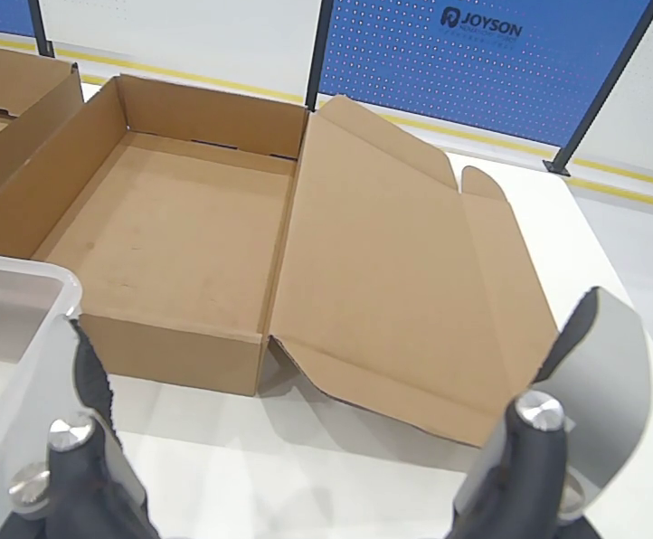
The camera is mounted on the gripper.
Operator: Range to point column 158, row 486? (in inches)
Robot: 9.7 in
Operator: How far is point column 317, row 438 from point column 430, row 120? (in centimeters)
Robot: 242.8 cm
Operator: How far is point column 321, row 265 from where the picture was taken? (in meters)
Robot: 0.320 m
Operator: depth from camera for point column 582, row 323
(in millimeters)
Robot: 95 mm
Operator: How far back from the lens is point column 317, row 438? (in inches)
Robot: 11.4 in
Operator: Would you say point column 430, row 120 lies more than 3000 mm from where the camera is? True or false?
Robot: false
